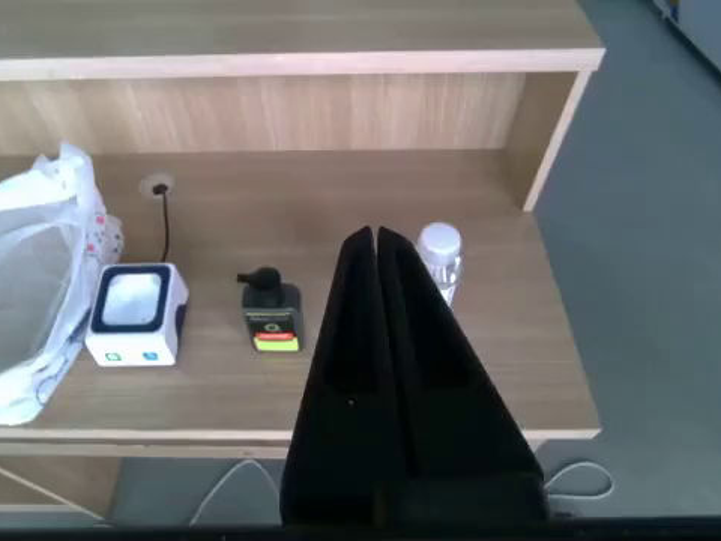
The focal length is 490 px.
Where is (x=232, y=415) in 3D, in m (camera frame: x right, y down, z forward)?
(-0.146, 0.164, 0.546)

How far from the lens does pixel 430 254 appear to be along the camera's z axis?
1.606 feet

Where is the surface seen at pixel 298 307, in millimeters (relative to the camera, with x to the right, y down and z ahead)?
(-74, 43, 567)

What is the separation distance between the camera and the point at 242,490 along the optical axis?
105.3 centimetres

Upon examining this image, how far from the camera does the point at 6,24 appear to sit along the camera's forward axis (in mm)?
534

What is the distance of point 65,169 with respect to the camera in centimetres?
66.8

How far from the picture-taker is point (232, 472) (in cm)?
107.0

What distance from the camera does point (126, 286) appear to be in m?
0.600

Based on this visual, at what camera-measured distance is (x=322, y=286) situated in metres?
0.666

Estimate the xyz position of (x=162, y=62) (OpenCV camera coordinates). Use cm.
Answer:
(-20.6, -21.7, 49.6)

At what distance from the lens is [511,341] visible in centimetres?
63.2

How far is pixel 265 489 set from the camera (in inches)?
41.67
